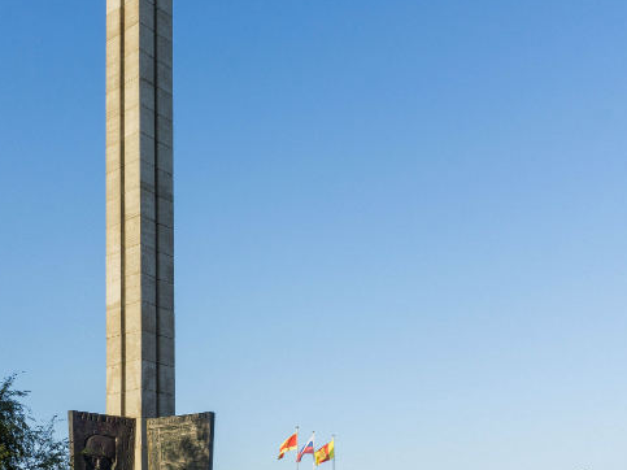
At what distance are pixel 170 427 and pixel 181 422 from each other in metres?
0.55

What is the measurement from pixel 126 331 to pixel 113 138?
995 cm

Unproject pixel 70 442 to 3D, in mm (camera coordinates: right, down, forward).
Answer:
(-10362, 8835, 41230)

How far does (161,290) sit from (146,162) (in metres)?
6.27

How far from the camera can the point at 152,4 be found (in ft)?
165

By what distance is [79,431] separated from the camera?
1646 inches

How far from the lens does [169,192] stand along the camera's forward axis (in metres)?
49.0

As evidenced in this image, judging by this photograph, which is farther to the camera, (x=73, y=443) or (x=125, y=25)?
(x=125, y=25)

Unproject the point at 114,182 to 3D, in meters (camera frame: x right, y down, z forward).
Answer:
(-9.83, -2.61, 48.44)

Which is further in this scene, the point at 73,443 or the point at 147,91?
the point at 147,91

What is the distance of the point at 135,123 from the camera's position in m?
48.4

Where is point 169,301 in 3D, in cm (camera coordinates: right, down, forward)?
(-703, 324, 4772)

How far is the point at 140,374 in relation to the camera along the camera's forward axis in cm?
4511

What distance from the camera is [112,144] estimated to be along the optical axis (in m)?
49.2

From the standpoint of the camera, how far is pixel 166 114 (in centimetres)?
5007

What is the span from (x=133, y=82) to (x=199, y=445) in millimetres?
18256

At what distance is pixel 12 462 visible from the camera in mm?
32375

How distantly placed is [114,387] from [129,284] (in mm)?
4916

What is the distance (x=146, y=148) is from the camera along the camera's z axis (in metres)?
48.3

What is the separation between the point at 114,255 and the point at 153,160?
508cm
